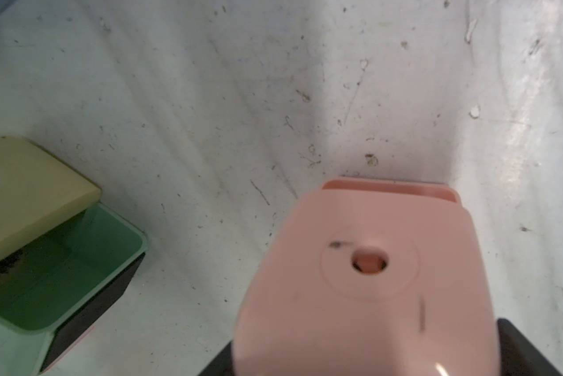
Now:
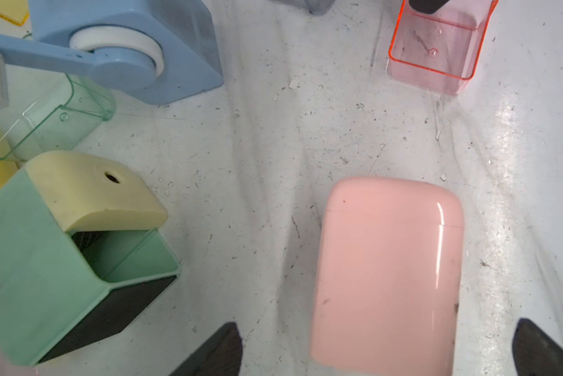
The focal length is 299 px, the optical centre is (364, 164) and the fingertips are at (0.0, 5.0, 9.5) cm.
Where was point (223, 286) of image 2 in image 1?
[202, 253]
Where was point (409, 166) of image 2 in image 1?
[414, 98]
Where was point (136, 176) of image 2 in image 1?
[27, 144]
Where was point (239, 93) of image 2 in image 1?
out of view
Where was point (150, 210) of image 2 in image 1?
[65, 201]
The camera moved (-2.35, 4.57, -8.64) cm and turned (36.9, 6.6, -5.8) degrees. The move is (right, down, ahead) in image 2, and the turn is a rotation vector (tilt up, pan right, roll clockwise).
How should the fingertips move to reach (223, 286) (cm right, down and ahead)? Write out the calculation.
Match in image 1: (202, 253)
Lens distortion: small
Corrected for the turn = (202, 253) rotated by (-36.9, -6.6, 5.8) degrees = (3, 560)
Disparity in y = 560 − 286 = 274 px
Pixels from centre = 560 − 164 = 396 px
Depth = (focal length × move down − pixels from centre × move ahead) ÷ disparity = (299 × 4.57 − 396 × (-8.64)) ÷ 274 = (1366.43 − (-3421.44)) ÷ 274 = 4787.87 ÷ 274 = 17.5 cm
Right of the camera ≈ -8.3 cm
Down from the camera ≈ 6.7 cm
From the fingertips = (right, down, depth) − fingertips = (-8.3, 6.7, 17.5) − (0.0, 5.0, 9.5) = (-8.3, 1.7, 8.0) cm
If I closed now, would that point be between the fingertips? no
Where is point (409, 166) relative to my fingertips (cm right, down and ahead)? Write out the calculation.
Match in image 1: (414, 98)
Lens distortion: small
Corrected for the turn = (414, 98) rotated by (-36.9, -6.6, 5.8) degrees = (377, 304)
Disparity in y = 304 − 166 = 138 px
Pixels from centre = 304 − 164 = 140 px
Depth = (focal length × move down − pixels from centre × move ahead) ÷ disparity = (299 × 4.57 − 140 × (-8.64)) ÷ 138 = (1366.43 − (-1209.6)) ÷ 138 = 2576.03 ÷ 138 = 18.7 cm
Right of the camera = (x − centre x) × depth ÷ focal length = (409 − 364) × 18.7 ÷ 299 = 2.8 cm
Down from the camera = (y − centre y) × depth ÷ focal length = (166 − 164) × 18.7 ÷ 299 = 0.1 cm
From the fingertips = (right, down, depth) − fingertips = (2.8, 0.1, 18.7) − (0.0, 5.0, 9.5) = (2.8, -4.9, 9.2) cm
If I closed now, would that point be between the fingertips? no
